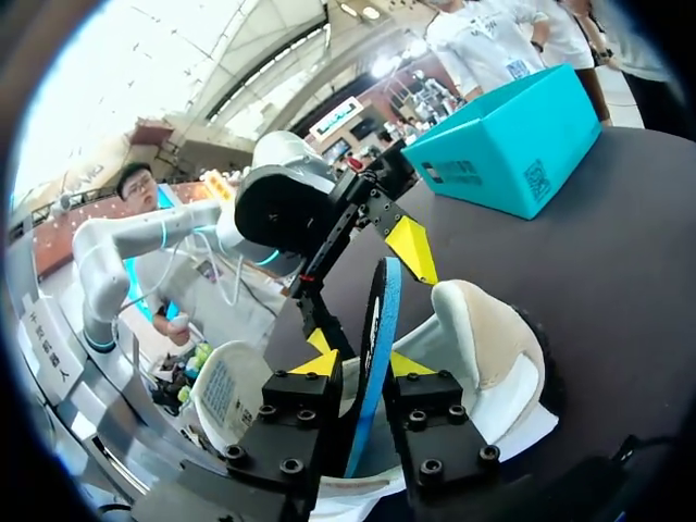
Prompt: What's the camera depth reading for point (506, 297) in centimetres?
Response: 19.6

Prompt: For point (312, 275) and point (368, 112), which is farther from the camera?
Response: point (368, 112)

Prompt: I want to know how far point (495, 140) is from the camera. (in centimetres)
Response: 19.3

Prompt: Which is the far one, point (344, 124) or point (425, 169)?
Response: point (344, 124)

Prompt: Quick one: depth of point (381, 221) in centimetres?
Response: 15.1

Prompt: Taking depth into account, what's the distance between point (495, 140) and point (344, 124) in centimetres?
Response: 726.9

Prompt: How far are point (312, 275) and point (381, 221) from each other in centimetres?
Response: 9.5

